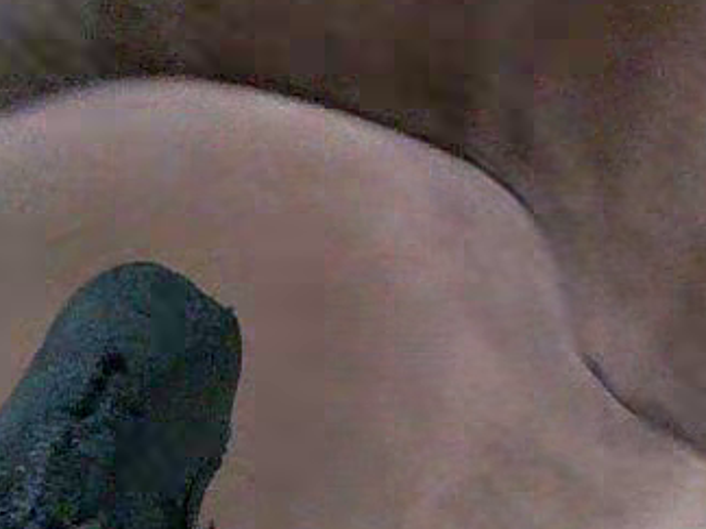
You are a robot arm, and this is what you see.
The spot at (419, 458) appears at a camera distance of 53.0 cm.
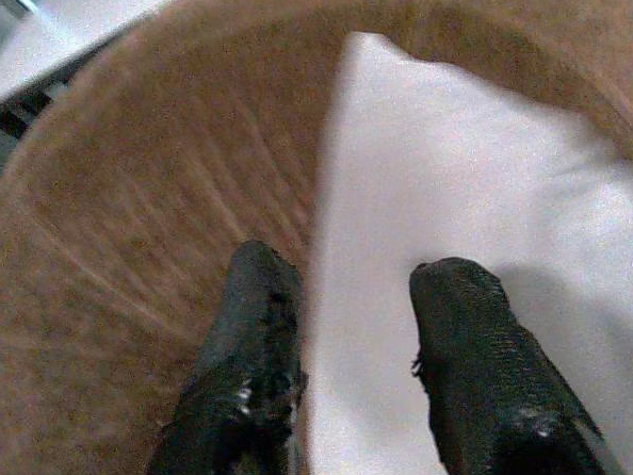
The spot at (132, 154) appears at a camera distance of 41.1 cm.
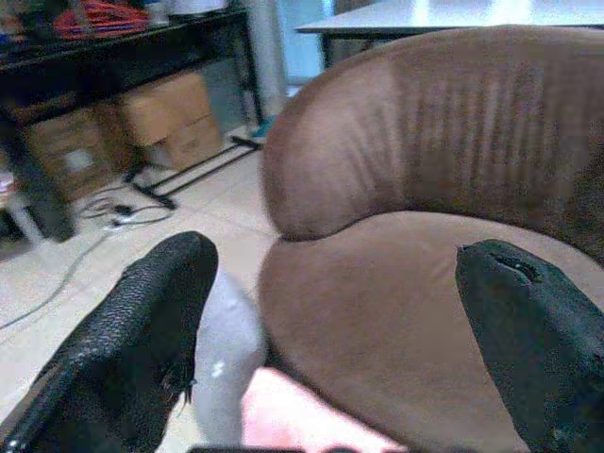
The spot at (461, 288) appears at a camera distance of 10.3 cm.
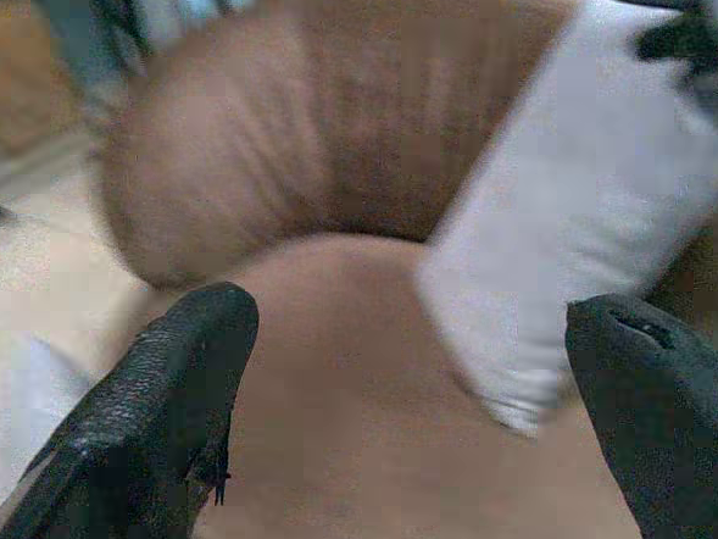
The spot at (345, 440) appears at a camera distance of 50.6 cm.
